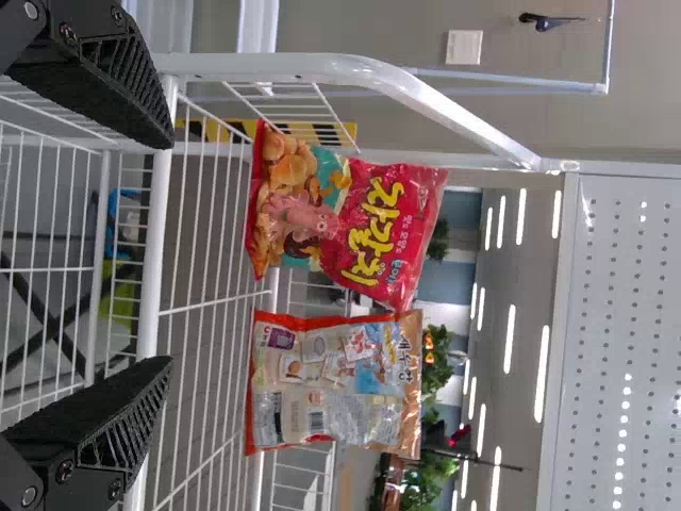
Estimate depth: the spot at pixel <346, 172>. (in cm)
It's about 45.6 cm away.

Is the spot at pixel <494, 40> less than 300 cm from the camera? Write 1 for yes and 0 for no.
1

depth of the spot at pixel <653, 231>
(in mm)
That's 457 mm.

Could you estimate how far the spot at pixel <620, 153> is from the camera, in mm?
Approximately 1383 mm.

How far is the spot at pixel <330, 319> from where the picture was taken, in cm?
About 48.8 cm.

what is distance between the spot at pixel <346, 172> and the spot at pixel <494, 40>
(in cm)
Best guess: 130.2 cm.

